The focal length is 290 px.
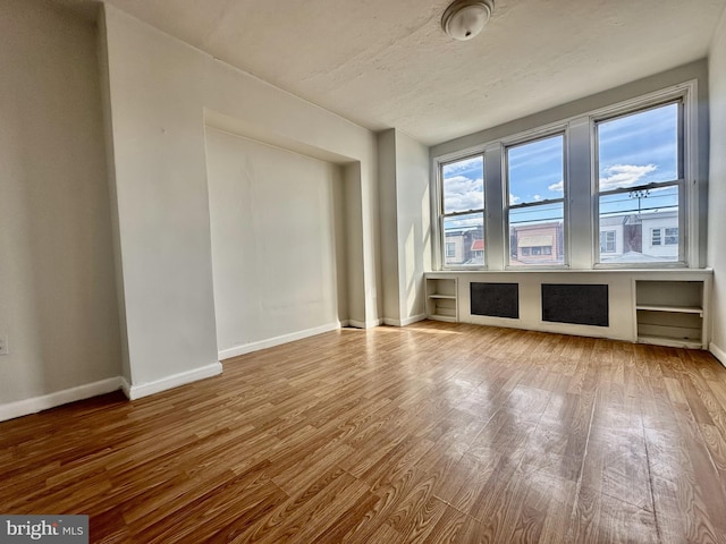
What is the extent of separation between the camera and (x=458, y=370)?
246 cm

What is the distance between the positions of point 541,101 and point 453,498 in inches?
162

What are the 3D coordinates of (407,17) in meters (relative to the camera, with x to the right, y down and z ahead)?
(0.33, -1.89, 2.15)

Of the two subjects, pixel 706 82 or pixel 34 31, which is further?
pixel 706 82

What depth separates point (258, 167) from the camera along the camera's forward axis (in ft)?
10.7

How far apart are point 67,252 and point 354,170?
3106mm

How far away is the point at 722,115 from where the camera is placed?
240 centimetres

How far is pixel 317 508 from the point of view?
3.60 ft

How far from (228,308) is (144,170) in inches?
56.6

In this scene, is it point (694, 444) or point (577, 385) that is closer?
point (694, 444)

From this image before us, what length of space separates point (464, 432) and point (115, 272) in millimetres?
2721

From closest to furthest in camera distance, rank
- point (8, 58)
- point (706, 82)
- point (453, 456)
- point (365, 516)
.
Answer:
point (365, 516), point (453, 456), point (8, 58), point (706, 82)

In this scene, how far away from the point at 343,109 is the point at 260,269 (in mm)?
2158

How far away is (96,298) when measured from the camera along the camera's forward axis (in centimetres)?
220

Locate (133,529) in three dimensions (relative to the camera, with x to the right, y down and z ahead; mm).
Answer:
(-811, 911, 1023)

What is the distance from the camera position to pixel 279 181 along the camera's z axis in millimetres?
3455

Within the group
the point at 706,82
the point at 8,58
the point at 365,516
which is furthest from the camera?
the point at 706,82

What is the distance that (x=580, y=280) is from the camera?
3.34m

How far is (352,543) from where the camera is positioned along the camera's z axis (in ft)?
3.11

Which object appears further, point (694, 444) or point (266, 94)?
point (266, 94)

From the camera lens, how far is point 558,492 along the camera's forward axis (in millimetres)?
1138

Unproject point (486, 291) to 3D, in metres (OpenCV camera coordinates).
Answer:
(1.73, 0.28, 4.08)

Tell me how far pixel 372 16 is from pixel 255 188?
1931 mm
